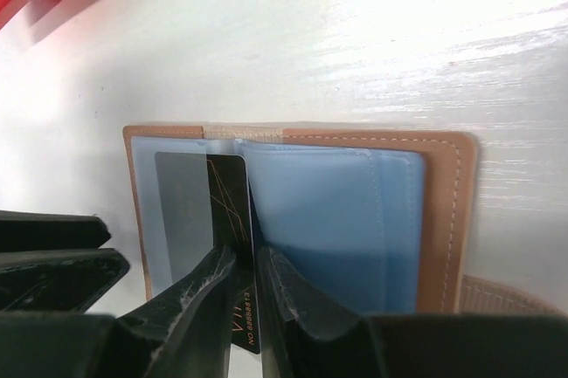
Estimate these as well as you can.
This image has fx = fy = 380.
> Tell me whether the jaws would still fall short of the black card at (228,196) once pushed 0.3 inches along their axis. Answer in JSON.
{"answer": true}
